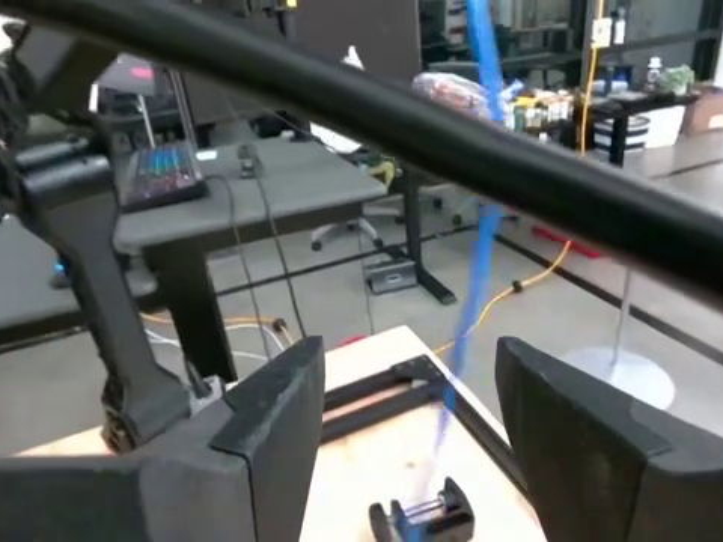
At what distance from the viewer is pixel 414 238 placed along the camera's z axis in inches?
101.34

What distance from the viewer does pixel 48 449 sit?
665 mm

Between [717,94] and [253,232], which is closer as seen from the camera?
[253,232]

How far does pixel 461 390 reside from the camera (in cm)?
65.9

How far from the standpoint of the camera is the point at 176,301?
0.847 metres

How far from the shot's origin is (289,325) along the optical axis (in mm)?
2316

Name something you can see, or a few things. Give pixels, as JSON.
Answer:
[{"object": "wire", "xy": [481, 226]}]

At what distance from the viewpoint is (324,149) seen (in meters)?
1.138

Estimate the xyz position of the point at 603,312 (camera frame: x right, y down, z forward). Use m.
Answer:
(1.077, 0.185, 2.143)

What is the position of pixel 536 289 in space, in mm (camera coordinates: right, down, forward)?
(864, 93, 2379)

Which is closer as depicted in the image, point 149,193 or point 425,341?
point 149,193

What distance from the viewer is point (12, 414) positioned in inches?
75.20

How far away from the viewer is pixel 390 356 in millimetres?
758

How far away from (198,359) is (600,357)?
1548 millimetres

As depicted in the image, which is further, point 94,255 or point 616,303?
point 616,303

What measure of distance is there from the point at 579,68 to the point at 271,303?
3038 millimetres

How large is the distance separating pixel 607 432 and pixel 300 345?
0.191 feet

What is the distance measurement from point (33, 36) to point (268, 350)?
187.4 cm
